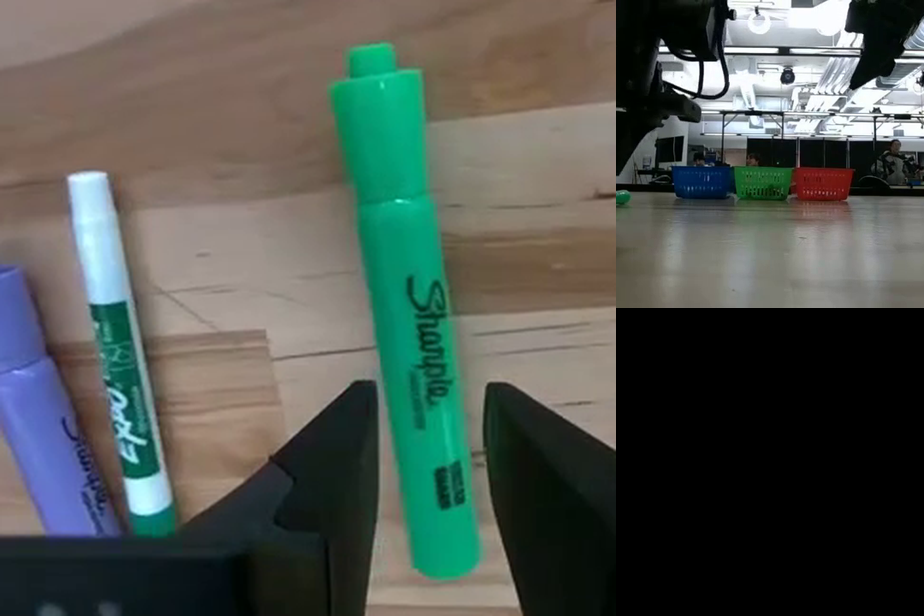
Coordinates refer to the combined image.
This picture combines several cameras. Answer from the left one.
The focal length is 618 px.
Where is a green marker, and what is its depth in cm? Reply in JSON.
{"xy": [409, 322], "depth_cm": 12.7}
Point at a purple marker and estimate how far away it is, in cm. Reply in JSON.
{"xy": [29, 398], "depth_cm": 15.1}
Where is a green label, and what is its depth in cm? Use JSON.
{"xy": [116, 367], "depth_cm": 15.1}
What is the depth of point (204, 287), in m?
0.152
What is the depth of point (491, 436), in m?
0.100
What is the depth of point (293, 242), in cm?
14.4
